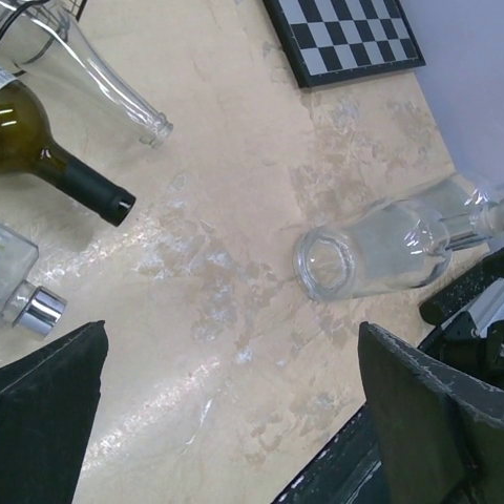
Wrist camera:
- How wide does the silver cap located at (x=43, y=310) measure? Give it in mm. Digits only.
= 23
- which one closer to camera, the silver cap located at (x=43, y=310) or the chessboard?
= silver cap
